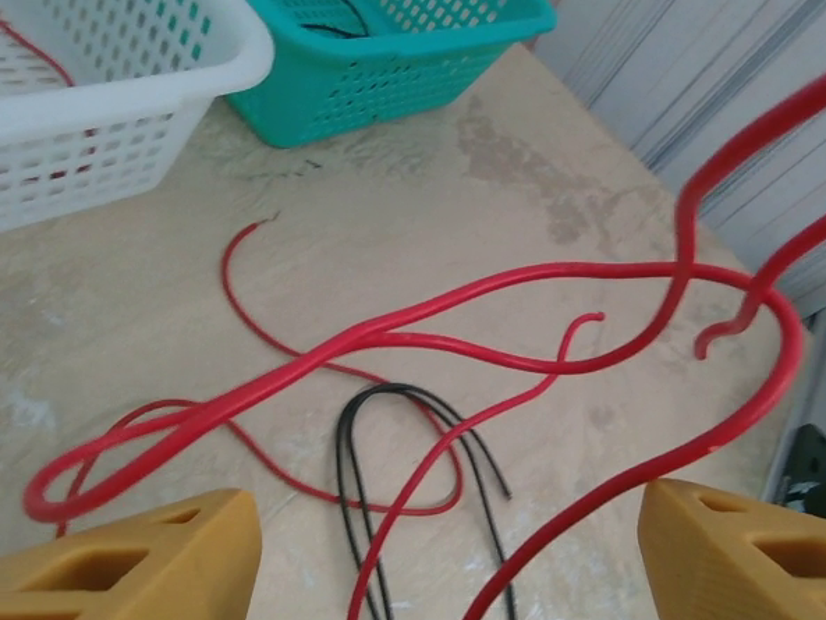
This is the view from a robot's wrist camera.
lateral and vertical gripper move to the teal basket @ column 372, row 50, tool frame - Left: 37 millimeters and up: 69 millimeters
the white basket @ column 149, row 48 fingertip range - 289 millimeters
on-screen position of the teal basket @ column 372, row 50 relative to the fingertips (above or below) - Above
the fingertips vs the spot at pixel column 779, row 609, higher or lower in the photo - Higher
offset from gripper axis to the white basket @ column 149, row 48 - Left: 152 millimeters and up: 71 millimeters
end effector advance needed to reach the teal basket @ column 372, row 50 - 236 millimeters
